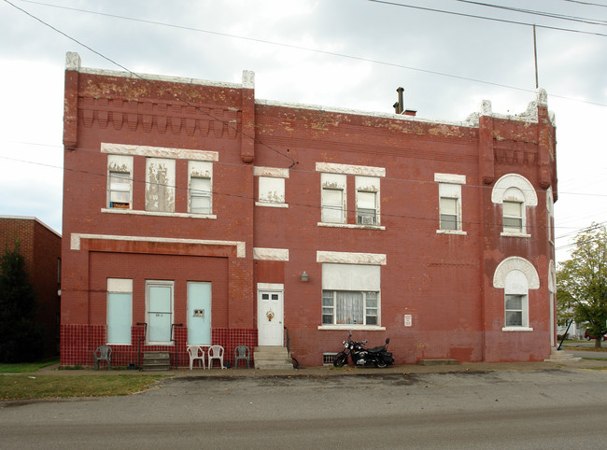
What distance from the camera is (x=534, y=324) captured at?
23.5 m

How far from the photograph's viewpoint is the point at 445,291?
22.6 meters

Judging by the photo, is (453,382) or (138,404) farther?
(453,382)

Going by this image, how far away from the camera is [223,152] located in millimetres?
20797

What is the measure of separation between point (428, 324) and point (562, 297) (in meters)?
25.0

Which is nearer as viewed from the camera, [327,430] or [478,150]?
[327,430]

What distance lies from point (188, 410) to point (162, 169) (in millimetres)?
10175

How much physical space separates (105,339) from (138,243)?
328 centimetres

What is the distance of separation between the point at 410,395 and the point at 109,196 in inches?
461

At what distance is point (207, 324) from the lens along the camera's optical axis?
2016cm

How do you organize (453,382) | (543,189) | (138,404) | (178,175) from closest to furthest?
(138,404) < (453,382) < (178,175) < (543,189)

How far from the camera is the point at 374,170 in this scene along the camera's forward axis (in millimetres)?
22391

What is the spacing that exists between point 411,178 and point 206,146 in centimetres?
785

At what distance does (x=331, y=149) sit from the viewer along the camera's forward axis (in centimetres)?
2205

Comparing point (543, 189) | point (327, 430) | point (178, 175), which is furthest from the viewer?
point (543, 189)

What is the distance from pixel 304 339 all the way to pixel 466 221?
7.93 metres

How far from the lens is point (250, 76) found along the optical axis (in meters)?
21.0

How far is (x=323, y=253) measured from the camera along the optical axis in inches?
848

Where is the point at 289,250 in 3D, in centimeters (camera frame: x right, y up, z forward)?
(-52, -92, 2122)

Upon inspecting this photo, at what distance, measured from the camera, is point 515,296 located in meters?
23.6

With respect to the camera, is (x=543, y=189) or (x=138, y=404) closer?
(x=138, y=404)

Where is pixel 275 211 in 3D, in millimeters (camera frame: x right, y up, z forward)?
(-987, 485, 21266)

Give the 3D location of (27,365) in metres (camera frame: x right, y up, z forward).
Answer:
(-9.11, -4.64, 19.59)
